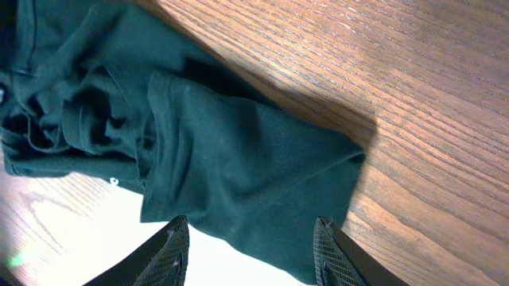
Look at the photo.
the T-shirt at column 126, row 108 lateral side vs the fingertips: Left.
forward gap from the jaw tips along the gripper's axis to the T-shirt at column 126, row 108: 175 millimeters.
